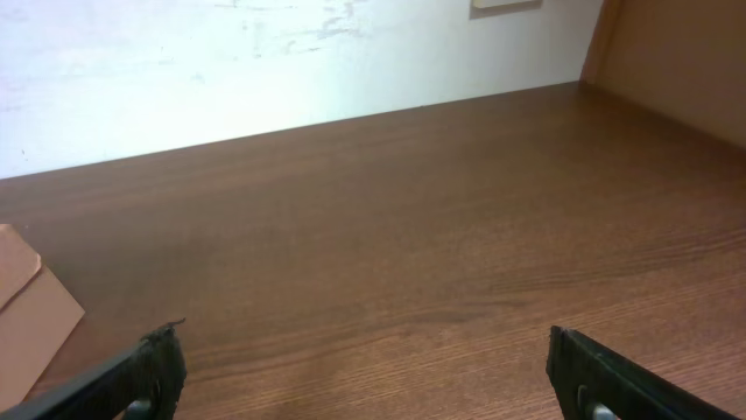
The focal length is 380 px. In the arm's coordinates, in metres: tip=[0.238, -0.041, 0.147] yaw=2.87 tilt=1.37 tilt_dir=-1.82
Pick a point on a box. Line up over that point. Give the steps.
Box: pixel (29, 315)
Where the gripper would land: below the picture
Error right in the picture ≈ -0.258 m
Error up in the picture ≈ 0.115 m
Picture right, in the arm's axes = (cos(yaw), sin(yaw)) = (cos(2.87), sin(2.87)) = (-0.963, 0.268)
Picture up, in the arm's axes = (-sin(yaw), cos(yaw)) = (-0.268, -0.963)
Move = error right * picture right + error up * picture up = -0.258 * (-0.963, 0.268) + 0.115 * (-0.268, -0.963) = (0.218, -0.180) m
Target = tip + move = (0.238, -0.041) + (0.218, -0.180) = (0.456, -0.221) m
Length of the move = sqrt(0.218^2 + (-0.180)^2) = 0.283 m
Lined up to begin with (within 0.02 m)? 0.283 >= 0.02, so no
